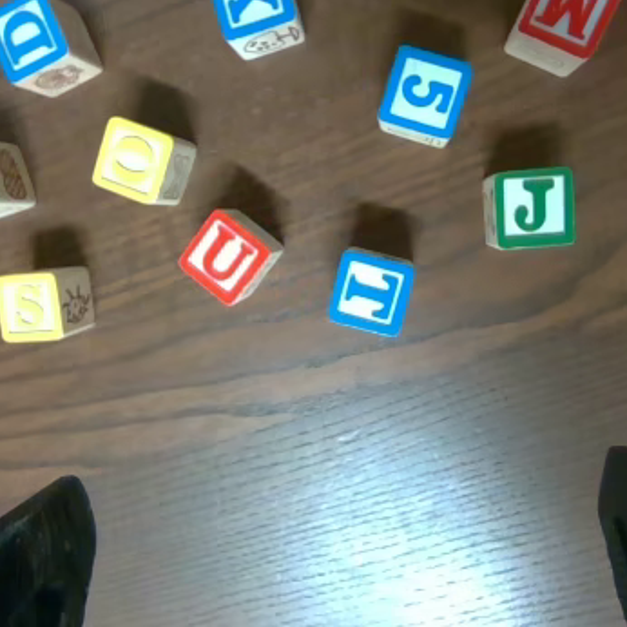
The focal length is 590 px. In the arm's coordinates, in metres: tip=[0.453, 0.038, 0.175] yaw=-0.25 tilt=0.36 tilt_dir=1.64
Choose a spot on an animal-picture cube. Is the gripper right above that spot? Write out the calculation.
Animal-picture cube: at (145, 158)
Where the gripper would land: (376, 339)
Error right in the picture ~ -0.095 m
Error up in the picture ~ 0.080 m
Picture right, in the arm's axes = (cos(yaw), sin(yaw)) = (cos(-0.25), sin(-0.25)) = (0.969, -0.247)
Picture up, in the arm's axes = (-sin(yaw), cos(yaw)) = (0.247, 0.969)
Move = error right * picture right + error up * picture up = -0.095 * (0.969, -0.247) + 0.080 * (0.247, 0.969) = (-0.072, 0.101) m
Goal = tip + move = (0.453, 0.038) + (-0.072, 0.101) = (0.381, 0.139) m
Distance to move = sqrt((-0.072)**2 + 0.101**2) = 0.124 m
Lined up (within 0.02 m)? 0.124 >= 0.02, so no
